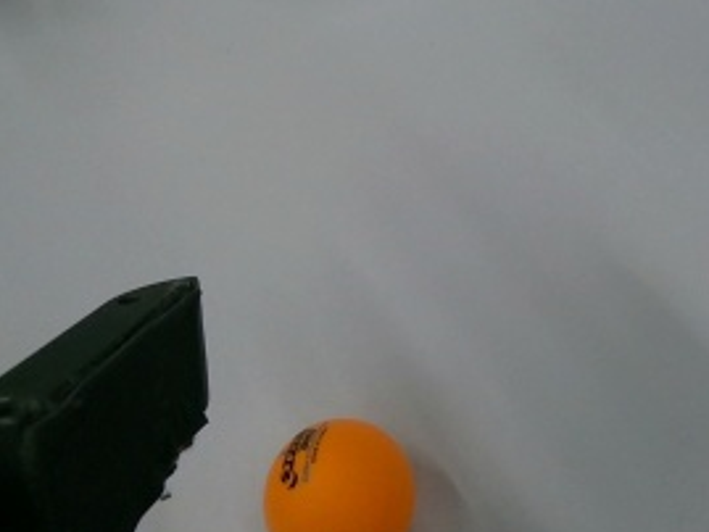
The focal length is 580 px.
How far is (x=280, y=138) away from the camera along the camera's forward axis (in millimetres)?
261

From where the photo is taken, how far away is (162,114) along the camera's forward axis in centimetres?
28.0

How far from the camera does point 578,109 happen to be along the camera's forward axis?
24.7 centimetres

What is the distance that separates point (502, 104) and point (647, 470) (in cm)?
16.5

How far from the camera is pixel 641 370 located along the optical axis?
0.18 m

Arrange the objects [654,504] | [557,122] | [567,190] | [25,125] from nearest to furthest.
[654,504] → [567,190] → [557,122] → [25,125]

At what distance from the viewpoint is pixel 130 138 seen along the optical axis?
0.898 feet

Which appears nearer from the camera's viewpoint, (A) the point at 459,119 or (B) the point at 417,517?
(B) the point at 417,517

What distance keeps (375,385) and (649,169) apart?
0.14m

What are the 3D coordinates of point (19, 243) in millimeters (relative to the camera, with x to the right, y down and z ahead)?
(-134, -9, 249)

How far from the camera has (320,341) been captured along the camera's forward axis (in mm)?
206

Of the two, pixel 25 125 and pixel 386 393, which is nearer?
pixel 386 393

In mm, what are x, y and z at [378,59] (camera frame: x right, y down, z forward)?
(12, -102, 282)

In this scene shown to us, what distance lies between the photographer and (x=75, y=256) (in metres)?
0.24

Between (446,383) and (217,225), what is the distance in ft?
0.37

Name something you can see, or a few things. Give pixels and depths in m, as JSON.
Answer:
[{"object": "orange ball", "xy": [338, 491], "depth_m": 0.144}]

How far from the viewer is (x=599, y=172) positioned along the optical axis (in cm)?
22.7

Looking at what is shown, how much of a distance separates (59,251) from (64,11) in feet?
0.55
